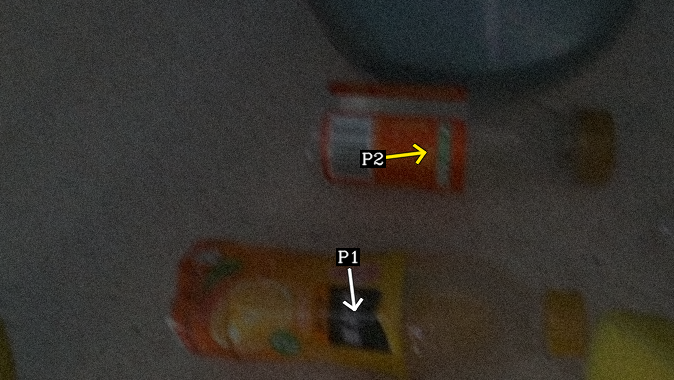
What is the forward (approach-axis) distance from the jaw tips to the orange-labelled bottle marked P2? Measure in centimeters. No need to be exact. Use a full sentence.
The orange-labelled bottle marked P2 lies ahead of the gripper tips, along the gripper axis, by 23 centimeters.

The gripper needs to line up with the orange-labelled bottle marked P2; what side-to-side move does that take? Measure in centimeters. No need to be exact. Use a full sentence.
The left-right offset of the orange-labelled bottle marked P2 with respect to the end effector is 7 centimeters right.

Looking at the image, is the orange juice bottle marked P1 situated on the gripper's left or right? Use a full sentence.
The orange juice bottle marked P1 is positioned to the gripper's right.

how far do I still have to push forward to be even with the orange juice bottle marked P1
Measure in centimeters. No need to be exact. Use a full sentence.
Ignoring sideways offset, the orange juice bottle marked P1 is ahead of the fingertips along the approach axis by 18 centimeters.

